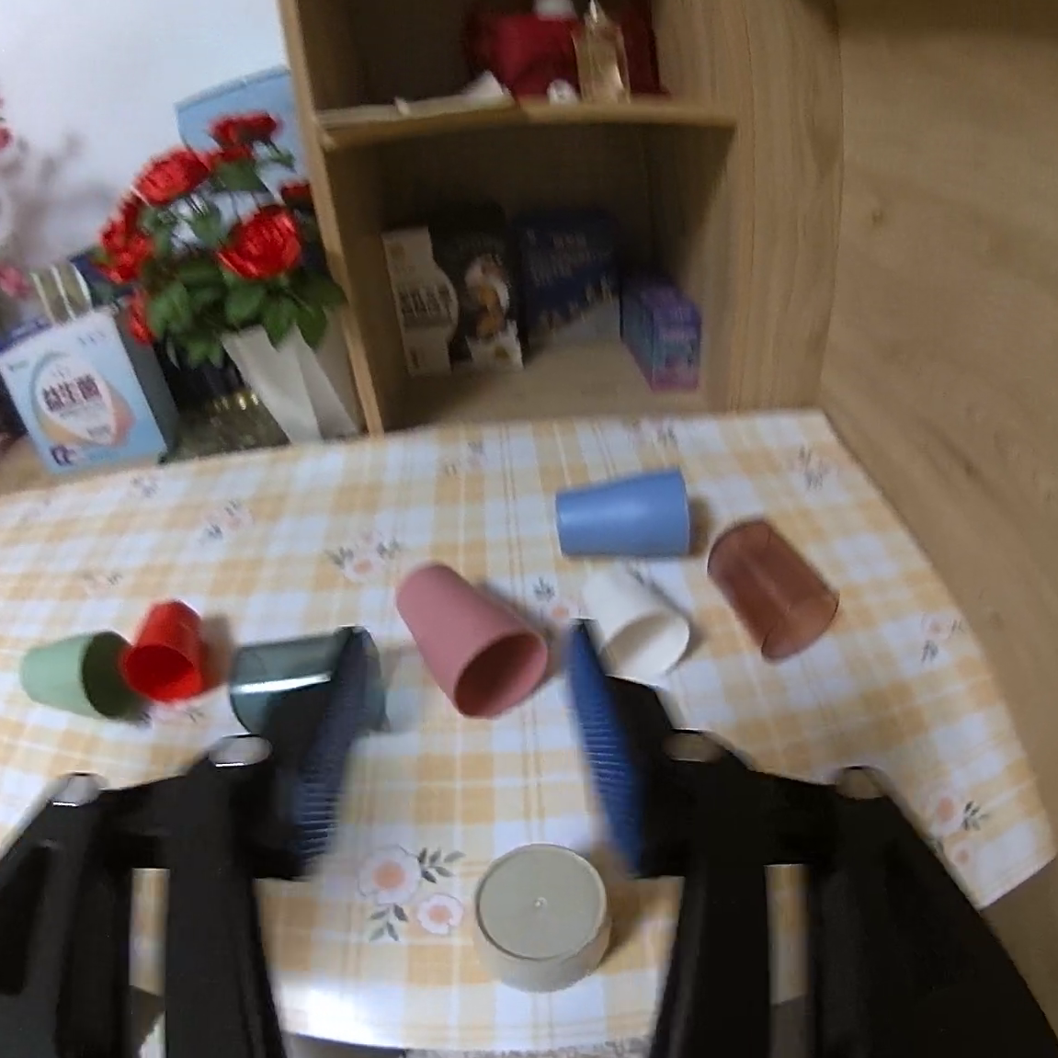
Q1. gripper aperture needed for the matte pink cup at (444, 608)? I need it in m. Return JSON.
A1. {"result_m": 0.062}

Q2. Work out whether the matte pink cup at (444, 608) or the blue cup at (628, 517) is the more distant one. Return JSON.
A2. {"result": "blue cup"}

Q3. distance from camera to the white cup at (643, 633)? I need it in m. Return JSON.
A3. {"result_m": 0.375}

Q4. Length of the matte pink cup at (444, 608) (longest side)? I need it in m. Return JSON.
A4. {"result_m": 0.118}

Q5. depth of the translucent brown tumbler
I need it in m. Return JSON.
A5. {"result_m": 0.341}

